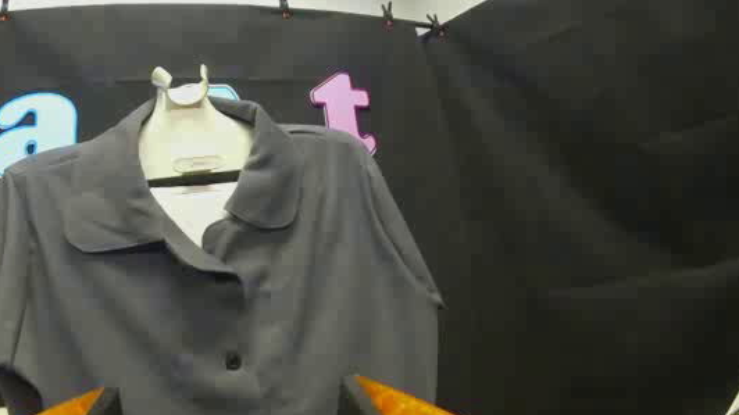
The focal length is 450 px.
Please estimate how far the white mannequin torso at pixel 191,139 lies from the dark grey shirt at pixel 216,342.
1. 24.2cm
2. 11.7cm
1.

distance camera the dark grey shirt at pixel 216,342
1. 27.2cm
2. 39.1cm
2.

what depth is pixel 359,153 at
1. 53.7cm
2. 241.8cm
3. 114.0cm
1.

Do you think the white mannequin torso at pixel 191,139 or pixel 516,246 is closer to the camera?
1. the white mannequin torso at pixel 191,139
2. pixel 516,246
1.

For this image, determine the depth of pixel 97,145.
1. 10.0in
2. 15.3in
2.

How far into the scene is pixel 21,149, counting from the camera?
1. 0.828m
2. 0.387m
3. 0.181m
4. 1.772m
1.

